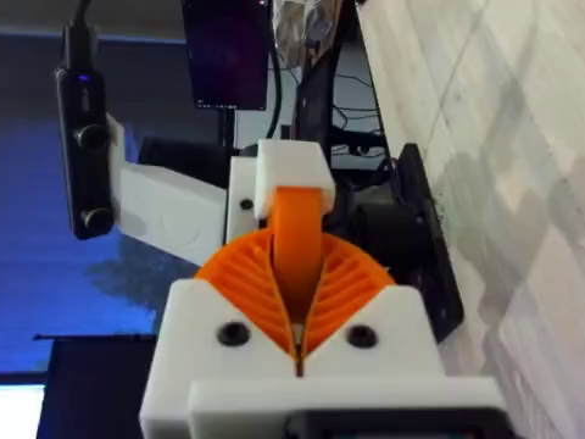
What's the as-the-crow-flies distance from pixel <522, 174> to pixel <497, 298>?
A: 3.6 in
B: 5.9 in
A

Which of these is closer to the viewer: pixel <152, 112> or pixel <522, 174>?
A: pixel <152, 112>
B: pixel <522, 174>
B

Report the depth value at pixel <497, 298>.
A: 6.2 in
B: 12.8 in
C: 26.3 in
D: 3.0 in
B

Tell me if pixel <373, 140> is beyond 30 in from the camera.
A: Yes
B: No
A

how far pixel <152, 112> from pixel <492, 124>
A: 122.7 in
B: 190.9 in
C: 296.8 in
A

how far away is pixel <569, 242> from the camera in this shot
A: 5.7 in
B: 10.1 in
B

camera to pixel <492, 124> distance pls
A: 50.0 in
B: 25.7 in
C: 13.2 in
C

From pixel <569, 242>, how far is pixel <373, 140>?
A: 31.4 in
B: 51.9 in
A

